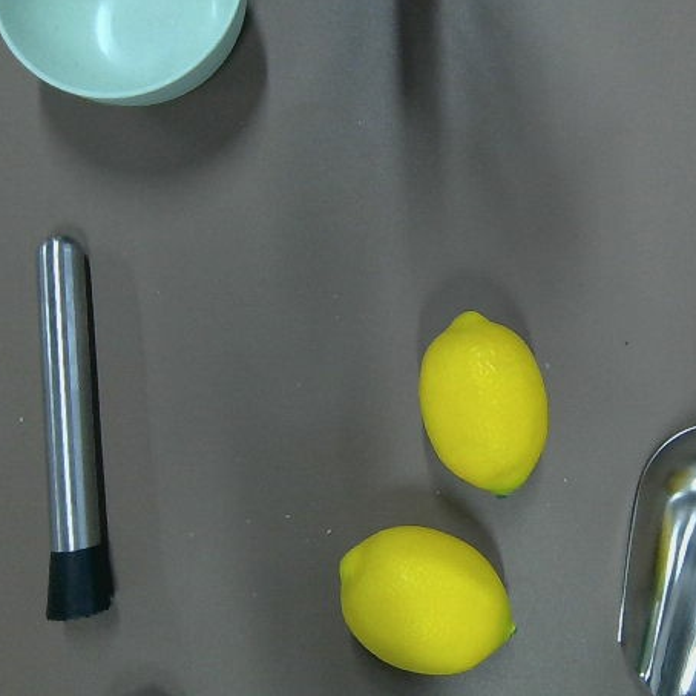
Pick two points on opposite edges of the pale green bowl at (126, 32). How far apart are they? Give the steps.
Actual size ≈ 12.0 cm
Opposite edges: (0, 32), (238, 32)
Size in pixels = 238 - 0 = 238 px
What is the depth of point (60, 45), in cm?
39.2
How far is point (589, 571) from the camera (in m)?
0.387
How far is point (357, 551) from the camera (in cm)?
35.6
